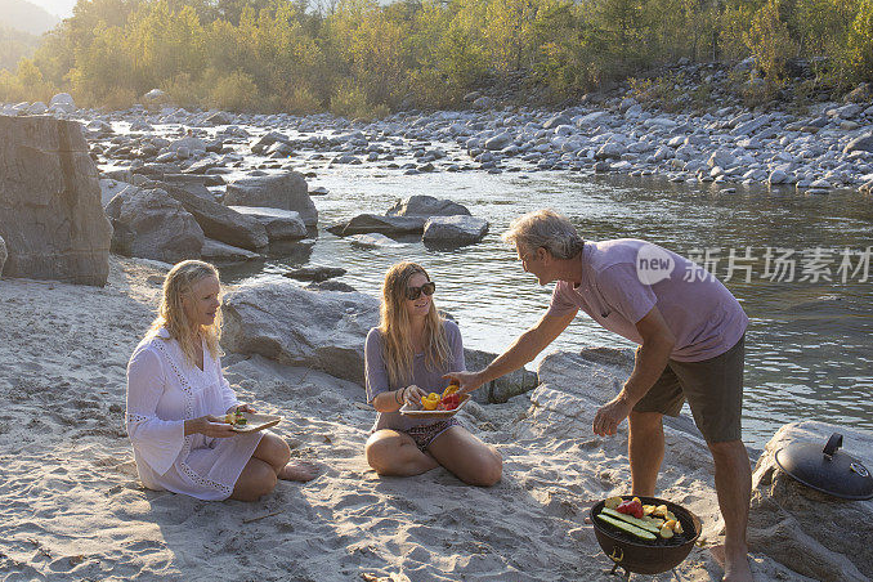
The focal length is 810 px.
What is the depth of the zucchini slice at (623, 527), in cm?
334.2
